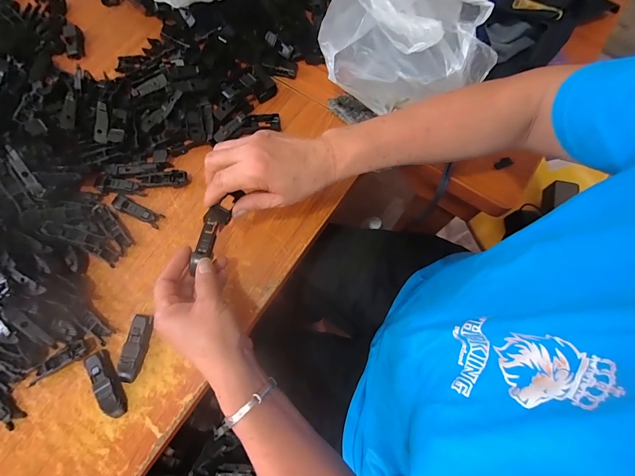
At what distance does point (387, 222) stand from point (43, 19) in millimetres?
857

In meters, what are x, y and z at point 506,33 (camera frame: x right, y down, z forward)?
(0.276, -0.299, 0.473)

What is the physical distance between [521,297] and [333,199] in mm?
248

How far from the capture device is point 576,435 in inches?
7.43

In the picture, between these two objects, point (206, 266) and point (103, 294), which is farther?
point (103, 294)

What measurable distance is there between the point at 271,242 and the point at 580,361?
0.319m

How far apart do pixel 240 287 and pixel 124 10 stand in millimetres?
507

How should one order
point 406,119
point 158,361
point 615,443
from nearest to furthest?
1. point 615,443
2. point 406,119
3. point 158,361

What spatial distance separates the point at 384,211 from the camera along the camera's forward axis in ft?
3.235

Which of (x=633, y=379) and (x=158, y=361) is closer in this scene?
(x=633, y=379)

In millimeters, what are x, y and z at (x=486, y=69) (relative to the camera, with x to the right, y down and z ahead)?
(178, -177, 341)

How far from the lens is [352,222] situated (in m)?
0.984

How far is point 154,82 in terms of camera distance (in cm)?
44.5

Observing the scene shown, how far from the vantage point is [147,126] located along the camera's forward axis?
446 mm

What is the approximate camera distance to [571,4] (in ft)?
1.565

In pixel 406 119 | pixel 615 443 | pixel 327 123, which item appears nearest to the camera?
pixel 615 443

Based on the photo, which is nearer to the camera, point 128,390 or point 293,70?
point 128,390

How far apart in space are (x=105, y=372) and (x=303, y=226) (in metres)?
0.282

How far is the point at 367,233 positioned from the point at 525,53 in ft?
1.163

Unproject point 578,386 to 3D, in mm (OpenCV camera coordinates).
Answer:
(163, 93, 203)

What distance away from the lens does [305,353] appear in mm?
500

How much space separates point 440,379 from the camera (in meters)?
0.293

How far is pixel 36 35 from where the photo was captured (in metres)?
0.500
